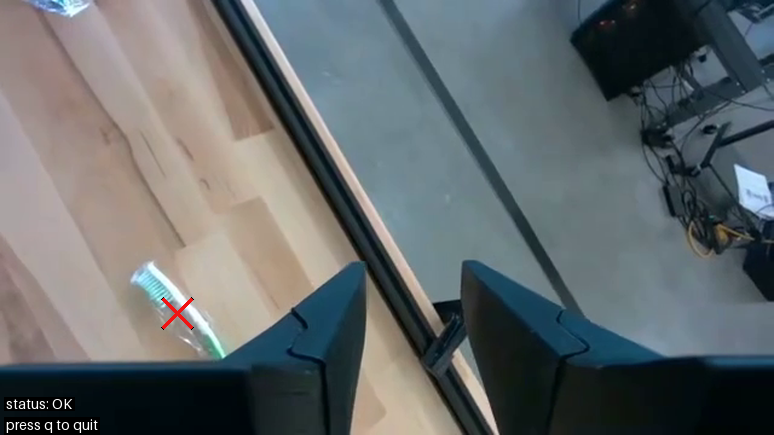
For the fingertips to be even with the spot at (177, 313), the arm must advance 15.5 cm.
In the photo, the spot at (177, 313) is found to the left of the gripper.
